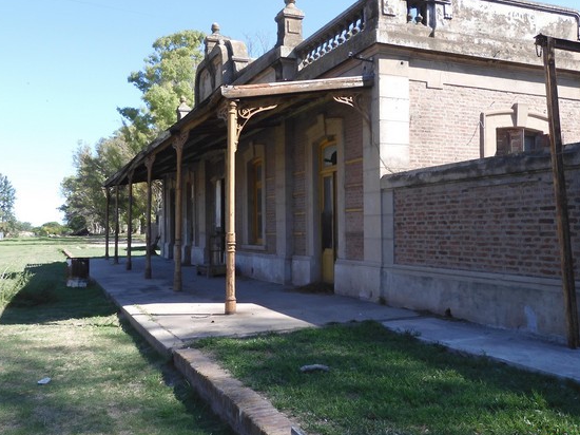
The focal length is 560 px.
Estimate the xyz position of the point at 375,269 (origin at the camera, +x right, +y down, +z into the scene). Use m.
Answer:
(1.43, 0.87, 9.37)

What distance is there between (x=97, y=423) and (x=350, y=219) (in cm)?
668

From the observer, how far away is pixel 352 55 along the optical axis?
953 cm

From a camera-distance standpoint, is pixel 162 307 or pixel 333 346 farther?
pixel 162 307

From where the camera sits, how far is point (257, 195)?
1549 centimetres

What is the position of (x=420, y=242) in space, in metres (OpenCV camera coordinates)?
(1.96, 0.37, 8.44)

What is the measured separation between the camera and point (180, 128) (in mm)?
11594

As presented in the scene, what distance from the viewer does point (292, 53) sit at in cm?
1210

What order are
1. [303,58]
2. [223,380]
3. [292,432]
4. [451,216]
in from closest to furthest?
[292,432] → [223,380] → [451,216] → [303,58]

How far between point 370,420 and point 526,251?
3.75 meters

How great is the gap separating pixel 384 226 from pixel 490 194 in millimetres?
2331

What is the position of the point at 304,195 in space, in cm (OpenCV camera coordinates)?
(32, -48, 1244)

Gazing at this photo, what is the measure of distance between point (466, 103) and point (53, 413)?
8273 mm

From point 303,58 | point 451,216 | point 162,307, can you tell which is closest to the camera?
point 451,216

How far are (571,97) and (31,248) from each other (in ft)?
121

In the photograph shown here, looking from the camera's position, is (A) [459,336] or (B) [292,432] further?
(A) [459,336]

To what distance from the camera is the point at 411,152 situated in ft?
31.5

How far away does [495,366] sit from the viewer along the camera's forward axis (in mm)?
5050

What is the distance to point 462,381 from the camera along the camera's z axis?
4.53 m

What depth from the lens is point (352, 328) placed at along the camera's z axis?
694 cm

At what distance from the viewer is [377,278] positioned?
9.35 meters

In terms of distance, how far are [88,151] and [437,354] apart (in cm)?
5077
